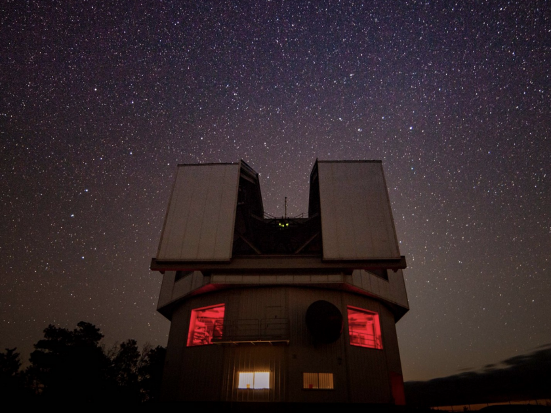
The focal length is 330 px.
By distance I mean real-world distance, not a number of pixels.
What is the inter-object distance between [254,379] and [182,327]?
242 inches

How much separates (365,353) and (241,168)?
12565mm

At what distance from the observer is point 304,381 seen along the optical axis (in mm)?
16605

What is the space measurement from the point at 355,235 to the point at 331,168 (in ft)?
14.2

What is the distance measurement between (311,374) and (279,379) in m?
1.61

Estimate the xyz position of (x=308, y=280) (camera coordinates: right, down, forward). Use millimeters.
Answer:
(1843, 4128, 18425)

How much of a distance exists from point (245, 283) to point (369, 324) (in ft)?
27.6

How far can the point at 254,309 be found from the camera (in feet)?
60.2

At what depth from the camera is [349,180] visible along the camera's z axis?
18430 mm

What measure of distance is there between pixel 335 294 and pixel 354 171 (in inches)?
281

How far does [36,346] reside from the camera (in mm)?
31202

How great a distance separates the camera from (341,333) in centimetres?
1791

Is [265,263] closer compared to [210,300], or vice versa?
[265,263]

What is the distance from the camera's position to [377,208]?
57.1 feet

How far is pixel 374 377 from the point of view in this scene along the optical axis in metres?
18.0

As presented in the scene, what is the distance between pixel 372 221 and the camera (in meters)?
17.0

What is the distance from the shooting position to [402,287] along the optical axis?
2358 cm

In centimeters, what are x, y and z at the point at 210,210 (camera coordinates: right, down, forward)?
(-338, 20, 1744)

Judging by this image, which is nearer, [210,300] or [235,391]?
[235,391]

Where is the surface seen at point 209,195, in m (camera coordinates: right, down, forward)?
(-3.52, -0.57, 17.96)
